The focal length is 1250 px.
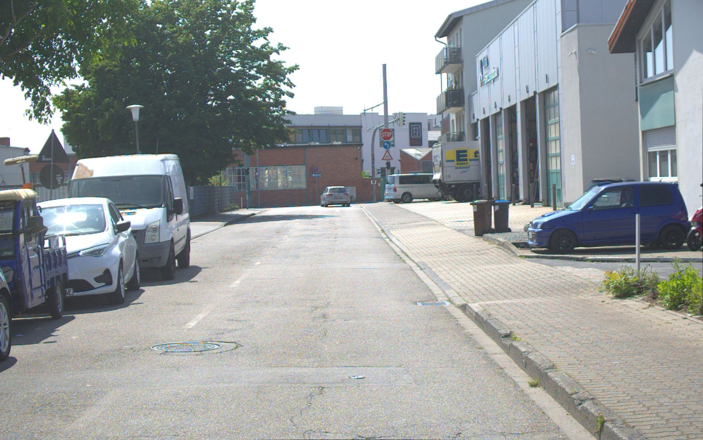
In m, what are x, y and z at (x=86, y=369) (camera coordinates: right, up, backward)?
(-2.33, -1.36, -11.13)

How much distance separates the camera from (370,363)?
11237 millimetres

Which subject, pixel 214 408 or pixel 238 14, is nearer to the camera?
pixel 214 408

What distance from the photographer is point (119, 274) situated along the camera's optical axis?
17.5m

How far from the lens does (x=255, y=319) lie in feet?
49.8

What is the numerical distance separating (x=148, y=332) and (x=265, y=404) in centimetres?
530

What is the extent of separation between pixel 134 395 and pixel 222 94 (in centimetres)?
6331

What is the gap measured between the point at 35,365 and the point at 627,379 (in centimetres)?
544

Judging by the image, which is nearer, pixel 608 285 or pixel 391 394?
pixel 391 394

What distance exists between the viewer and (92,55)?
31193 millimetres

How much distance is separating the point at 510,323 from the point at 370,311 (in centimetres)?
327

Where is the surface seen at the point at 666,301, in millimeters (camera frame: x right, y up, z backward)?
(3626, -976, -14351)

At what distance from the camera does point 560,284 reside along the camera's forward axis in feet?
61.3

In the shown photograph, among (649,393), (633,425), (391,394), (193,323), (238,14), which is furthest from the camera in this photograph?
(238,14)

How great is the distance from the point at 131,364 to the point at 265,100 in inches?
2335

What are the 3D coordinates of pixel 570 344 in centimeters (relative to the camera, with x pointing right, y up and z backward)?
(200, -116, -1138)

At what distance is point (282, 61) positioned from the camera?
67.9 meters

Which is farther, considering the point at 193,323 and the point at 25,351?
the point at 193,323

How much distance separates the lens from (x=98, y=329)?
48.1ft

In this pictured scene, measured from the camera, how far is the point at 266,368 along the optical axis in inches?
430

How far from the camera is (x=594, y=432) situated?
25.5 ft

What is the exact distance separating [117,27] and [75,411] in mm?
21697

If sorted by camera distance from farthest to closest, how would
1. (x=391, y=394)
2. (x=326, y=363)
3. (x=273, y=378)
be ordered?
(x=326, y=363) → (x=273, y=378) → (x=391, y=394)
